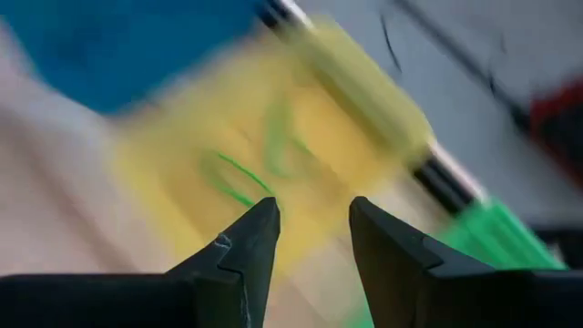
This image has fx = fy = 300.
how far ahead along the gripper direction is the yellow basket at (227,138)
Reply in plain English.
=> 15.3 cm in the pointing direction.
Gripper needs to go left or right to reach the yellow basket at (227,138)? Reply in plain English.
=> Confirmed: left.
